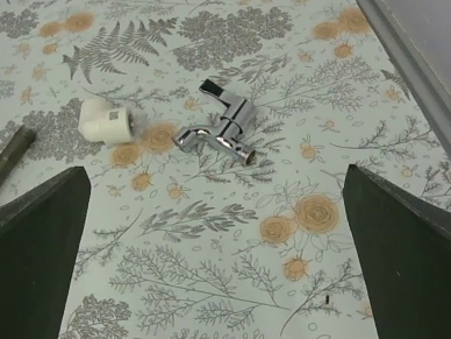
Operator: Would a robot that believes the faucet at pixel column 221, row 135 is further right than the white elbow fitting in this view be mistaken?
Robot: No
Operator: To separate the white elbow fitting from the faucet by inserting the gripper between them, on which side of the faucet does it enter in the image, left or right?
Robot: Left
